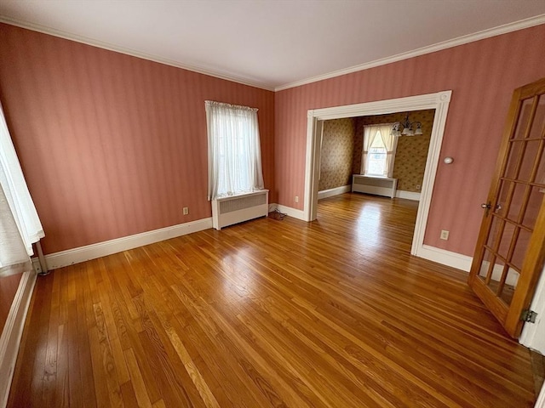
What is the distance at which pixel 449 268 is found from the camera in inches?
105

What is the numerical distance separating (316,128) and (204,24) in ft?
7.85

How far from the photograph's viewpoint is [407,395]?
4.21ft

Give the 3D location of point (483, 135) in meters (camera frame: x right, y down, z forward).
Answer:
(2.28, -0.74, 2.33)

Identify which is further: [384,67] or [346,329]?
[384,67]

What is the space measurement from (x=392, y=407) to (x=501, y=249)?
193 cm

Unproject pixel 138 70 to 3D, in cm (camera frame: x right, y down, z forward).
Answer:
(-173, -172, 279)

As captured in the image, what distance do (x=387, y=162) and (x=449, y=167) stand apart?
168 inches

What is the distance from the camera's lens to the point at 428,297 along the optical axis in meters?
2.15

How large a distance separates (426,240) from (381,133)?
4657 millimetres

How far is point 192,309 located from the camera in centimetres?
196

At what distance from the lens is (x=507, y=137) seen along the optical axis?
1.97m

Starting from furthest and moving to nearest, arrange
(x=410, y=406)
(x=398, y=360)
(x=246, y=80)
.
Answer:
1. (x=246, y=80)
2. (x=398, y=360)
3. (x=410, y=406)

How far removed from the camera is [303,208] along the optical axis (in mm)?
4395

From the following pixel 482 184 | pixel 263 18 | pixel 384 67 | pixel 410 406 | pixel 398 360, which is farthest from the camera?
pixel 384 67

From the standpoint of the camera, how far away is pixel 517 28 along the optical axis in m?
2.03

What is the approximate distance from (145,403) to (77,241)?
231 centimetres

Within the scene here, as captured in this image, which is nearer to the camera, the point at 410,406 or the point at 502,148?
the point at 410,406

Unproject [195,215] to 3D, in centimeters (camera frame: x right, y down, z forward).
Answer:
(-132, 20, 371)

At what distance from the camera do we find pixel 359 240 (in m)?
3.47

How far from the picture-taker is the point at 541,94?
1.71m

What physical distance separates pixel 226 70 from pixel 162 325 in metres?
3.50

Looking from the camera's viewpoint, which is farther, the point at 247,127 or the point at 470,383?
the point at 247,127
